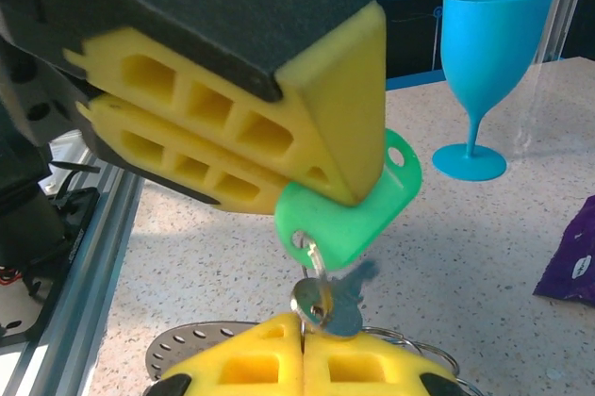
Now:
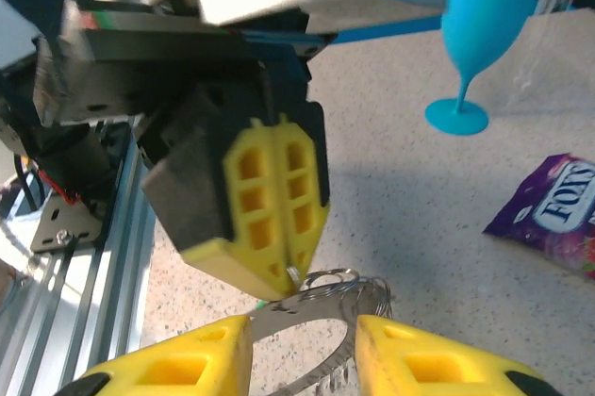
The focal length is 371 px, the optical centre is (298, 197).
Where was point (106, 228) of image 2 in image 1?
[46, 315]
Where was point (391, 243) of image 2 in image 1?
[416, 315]
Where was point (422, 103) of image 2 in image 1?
[428, 150]
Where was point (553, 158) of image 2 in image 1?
[594, 199]
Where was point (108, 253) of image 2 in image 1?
[44, 347]
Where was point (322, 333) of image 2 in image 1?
out of view
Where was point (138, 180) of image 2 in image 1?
[99, 252]
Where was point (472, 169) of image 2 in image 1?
[501, 217]
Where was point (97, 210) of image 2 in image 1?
[39, 291]
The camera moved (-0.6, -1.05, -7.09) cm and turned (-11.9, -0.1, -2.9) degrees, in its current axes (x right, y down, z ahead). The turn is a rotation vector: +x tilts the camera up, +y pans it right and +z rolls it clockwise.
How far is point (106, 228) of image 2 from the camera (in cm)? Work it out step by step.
In image 1: (46, 315)
Lens distortion: small
With the camera's turn undone = (46, 315) rotated by (11.9, 0.1, 2.9) degrees = (53, 222)
Disparity in x = 53 - 106 = -53 px
Pixels from centre = 53 - 298 = -245 px
Depth = (focal length * move right - pixels from centre * move ahead) / disparity = (371 * (-0.6) - (-245) * (-7.09)) / (-53) = (-222.6 - 1737.05) / (-53) = -1959.65 / (-53) = 37.0 cm
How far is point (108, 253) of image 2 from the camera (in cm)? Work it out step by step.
In image 1: (44, 347)
Lens distortion: small
With the camera's turn undone = (44, 347) rotated by (11.9, 0.1, 2.9) degrees = (54, 251)
Disparity in x = 54 - 108 = -54 px
Pixels from centre = 54 - 298 = -244 px
Depth = (focal length * move right - pixels from centre * move ahead) / disparity = (371 * (-0.6) - (-244) * (-7.09)) / (-54) = (-222.6 - 1729.96) / (-54) = -1952.56 / (-54) = 36.2 cm
